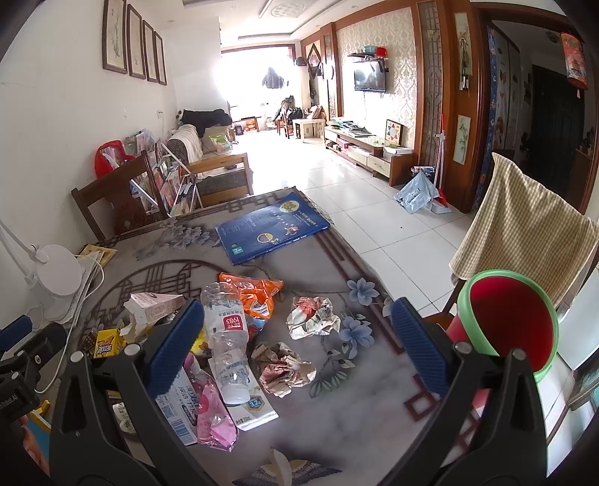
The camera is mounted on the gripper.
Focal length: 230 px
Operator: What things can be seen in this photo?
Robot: A table with a clear plastic bottle, crumpled wrappers, an orange bag and a flat blue item, plus a red and green bin, chairs, a sofa, a wall-mounted TV and framed pictures.
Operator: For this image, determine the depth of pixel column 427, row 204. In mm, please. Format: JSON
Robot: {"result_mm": 2001}
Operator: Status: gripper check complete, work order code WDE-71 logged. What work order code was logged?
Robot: WDE-71
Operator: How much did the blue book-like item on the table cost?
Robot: Can't tell from the photo.
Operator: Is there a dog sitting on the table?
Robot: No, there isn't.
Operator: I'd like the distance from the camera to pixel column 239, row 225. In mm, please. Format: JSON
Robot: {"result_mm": 593}
